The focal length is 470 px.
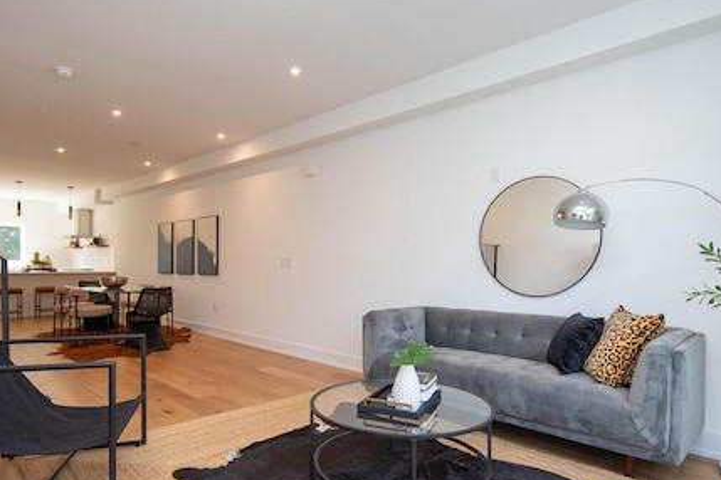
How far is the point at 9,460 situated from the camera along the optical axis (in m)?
2.51

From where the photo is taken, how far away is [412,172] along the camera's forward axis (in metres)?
4.59

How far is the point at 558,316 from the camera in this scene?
354 centimetres

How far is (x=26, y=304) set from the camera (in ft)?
29.0

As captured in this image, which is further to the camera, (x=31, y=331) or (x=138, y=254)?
(x=138, y=254)

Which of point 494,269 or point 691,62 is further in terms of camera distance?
point 494,269

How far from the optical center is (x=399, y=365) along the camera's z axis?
7.57 feet

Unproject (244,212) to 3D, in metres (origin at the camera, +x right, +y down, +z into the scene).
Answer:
(-1.66, -0.38, 6.60)

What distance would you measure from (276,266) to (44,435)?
3.98m

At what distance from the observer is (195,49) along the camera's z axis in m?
3.67

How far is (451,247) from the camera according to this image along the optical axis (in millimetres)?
4253

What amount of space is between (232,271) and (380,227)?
2894 millimetres

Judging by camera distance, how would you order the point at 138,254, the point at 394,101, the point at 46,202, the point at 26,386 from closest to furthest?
the point at 26,386 < the point at 394,101 < the point at 138,254 < the point at 46,202

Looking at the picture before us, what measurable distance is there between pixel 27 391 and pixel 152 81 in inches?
115

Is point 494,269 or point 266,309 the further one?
point 266,309

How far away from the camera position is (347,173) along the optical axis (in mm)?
5197

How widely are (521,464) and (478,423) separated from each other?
799mm

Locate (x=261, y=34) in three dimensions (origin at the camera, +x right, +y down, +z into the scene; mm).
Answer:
(-729, -1483, 3452)

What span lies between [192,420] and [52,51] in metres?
3.08

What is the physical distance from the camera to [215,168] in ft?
22.5

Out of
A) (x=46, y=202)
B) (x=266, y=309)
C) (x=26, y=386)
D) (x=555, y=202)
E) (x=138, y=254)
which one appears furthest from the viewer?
(x=46, y=202)

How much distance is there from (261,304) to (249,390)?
2.23m

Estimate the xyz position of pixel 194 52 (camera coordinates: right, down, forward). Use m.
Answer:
(-1.32, -1.47, 3.72)
